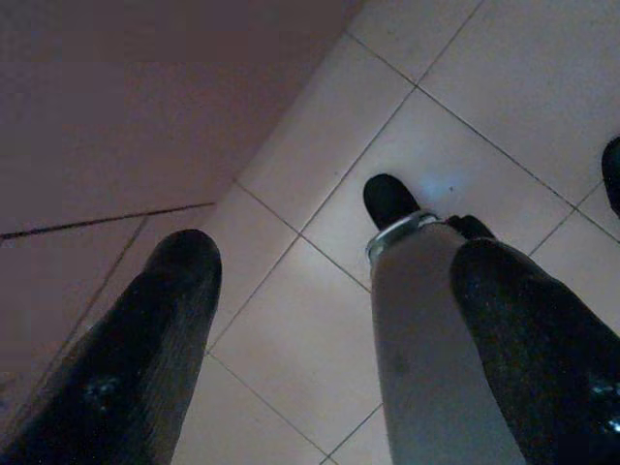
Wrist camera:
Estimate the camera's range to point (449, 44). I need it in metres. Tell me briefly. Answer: Roughly 0.562 metres from the viewpoint.
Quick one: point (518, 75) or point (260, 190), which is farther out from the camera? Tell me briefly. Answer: Point (260, 190), I'd say.
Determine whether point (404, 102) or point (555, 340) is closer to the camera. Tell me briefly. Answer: Point (555, 340) is closest.
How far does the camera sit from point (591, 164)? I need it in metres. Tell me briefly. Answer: 0.550 metres, roughly.
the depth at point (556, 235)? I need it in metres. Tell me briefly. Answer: Roughly 0.578 metres.
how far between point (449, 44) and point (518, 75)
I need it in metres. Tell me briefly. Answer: Estimated: 0.107 metres.
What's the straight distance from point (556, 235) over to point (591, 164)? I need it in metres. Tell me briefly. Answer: It's about 0.112 metres.
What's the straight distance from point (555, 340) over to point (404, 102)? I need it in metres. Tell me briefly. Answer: My estimate is 0.579 metres.
